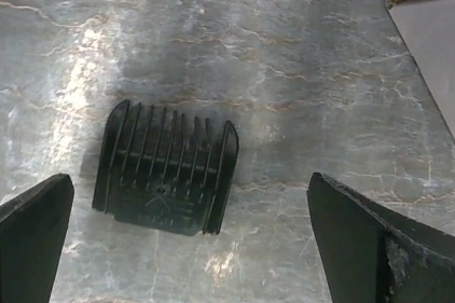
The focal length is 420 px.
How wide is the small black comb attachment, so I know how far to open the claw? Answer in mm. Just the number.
48
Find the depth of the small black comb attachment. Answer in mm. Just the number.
151
